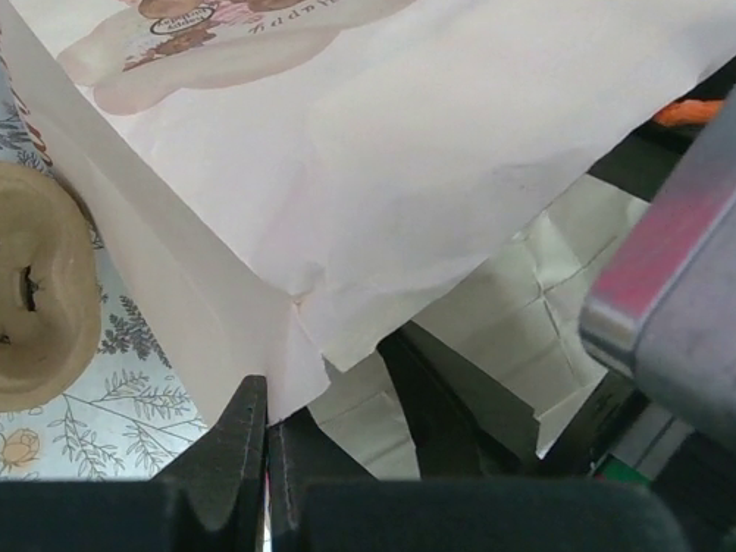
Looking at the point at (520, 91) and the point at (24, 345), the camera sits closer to the point at (520, 91).
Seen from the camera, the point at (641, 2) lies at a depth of 0.133 m.
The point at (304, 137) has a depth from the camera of 0.126 m.
